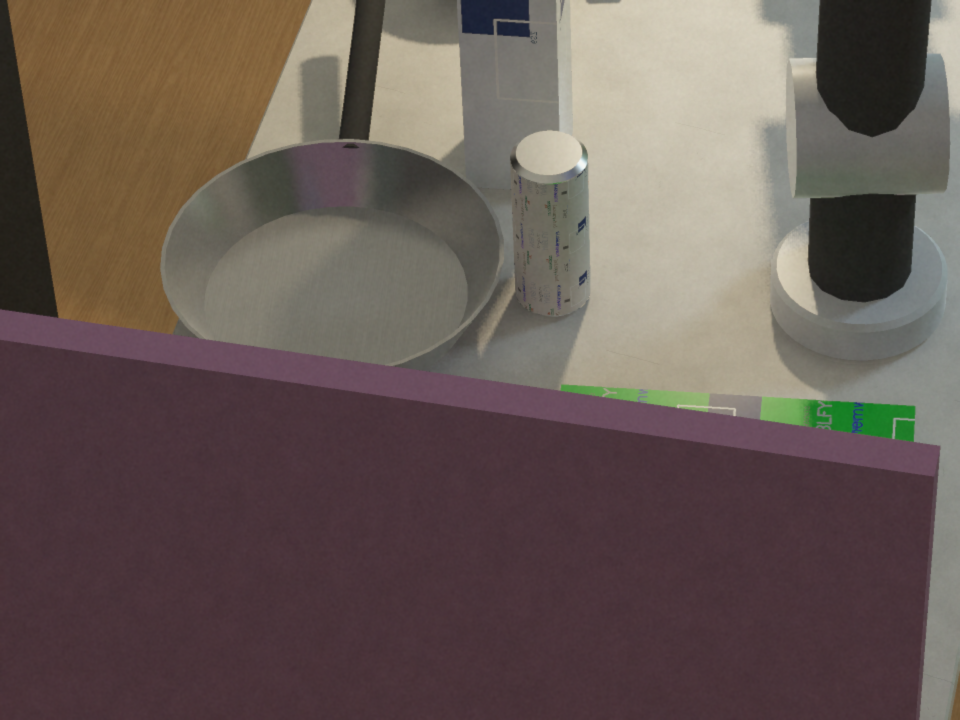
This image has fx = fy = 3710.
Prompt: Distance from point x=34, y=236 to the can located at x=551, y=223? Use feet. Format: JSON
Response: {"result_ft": 3}

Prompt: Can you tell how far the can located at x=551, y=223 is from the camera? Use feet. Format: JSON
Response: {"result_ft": 8}

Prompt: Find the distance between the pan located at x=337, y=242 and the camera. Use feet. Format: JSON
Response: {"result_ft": 9}

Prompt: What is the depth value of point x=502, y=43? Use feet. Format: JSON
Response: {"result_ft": 9}

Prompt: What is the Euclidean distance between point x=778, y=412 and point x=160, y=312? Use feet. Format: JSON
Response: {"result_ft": 5}

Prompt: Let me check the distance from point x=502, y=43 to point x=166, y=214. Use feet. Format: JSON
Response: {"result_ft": 5}

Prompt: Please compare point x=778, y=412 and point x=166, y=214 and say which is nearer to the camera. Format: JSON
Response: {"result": "point x=778, y=412"}

